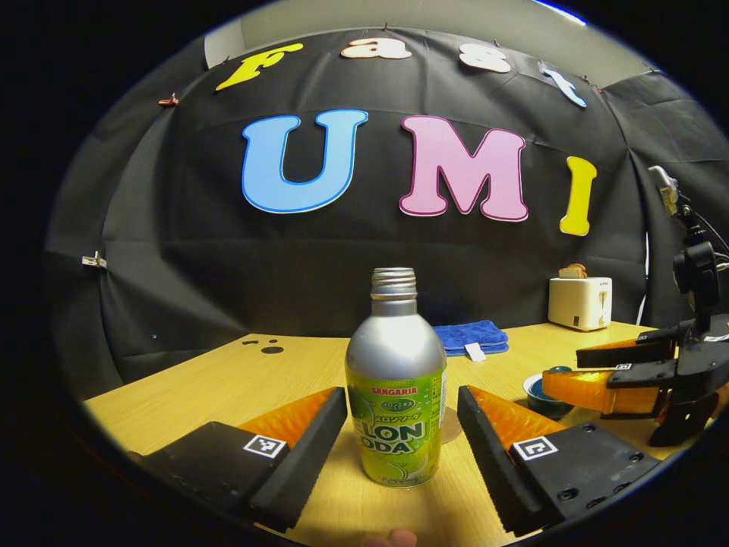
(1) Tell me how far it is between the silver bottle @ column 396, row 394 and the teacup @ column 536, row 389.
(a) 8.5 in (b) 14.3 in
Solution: a
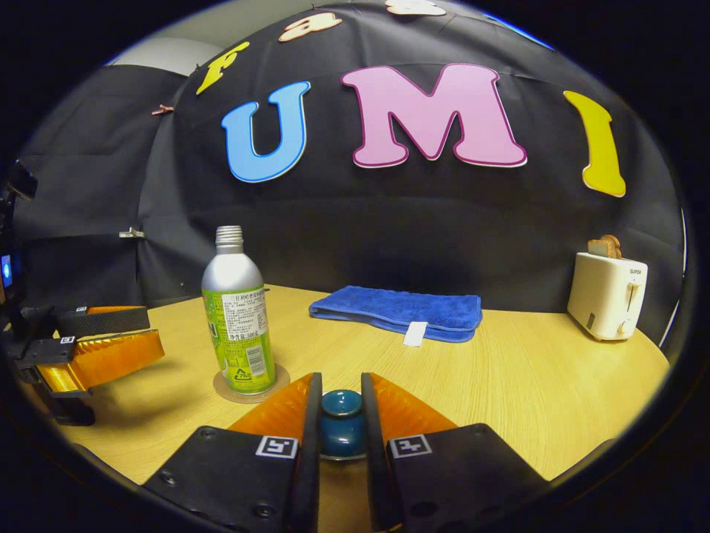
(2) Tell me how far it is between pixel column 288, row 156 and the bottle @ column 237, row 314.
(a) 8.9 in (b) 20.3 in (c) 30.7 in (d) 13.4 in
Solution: b
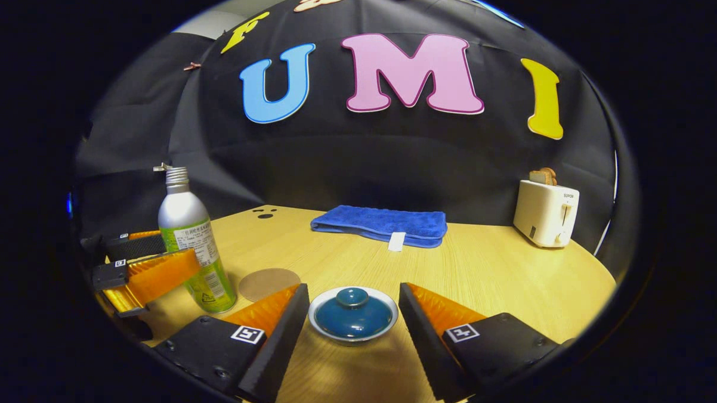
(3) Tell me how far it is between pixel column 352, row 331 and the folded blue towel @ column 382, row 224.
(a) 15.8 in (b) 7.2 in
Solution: a
